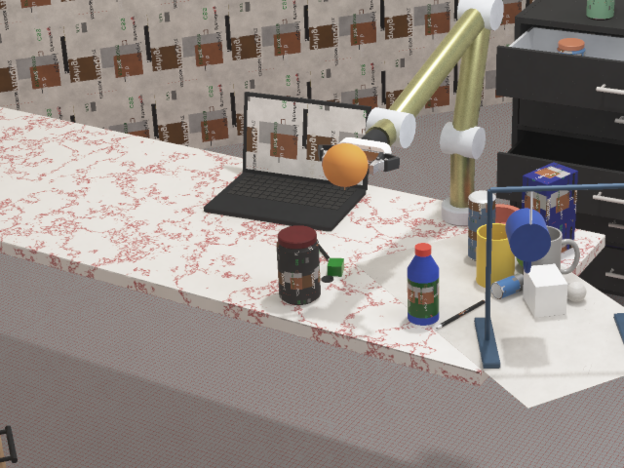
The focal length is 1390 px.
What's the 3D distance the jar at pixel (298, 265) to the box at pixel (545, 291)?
They're about 0.45 metres apart.
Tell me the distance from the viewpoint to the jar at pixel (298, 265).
Around 2.57 metres.
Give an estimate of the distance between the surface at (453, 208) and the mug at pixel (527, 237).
0.53 metres or so.
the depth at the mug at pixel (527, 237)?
The depth is 2.36 metres.
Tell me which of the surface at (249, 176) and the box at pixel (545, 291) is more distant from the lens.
The surface at (249, 176) is more distant.
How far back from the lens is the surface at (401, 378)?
The depth is 3.70 metres.
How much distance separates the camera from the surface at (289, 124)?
Approximately 3.08 metres.
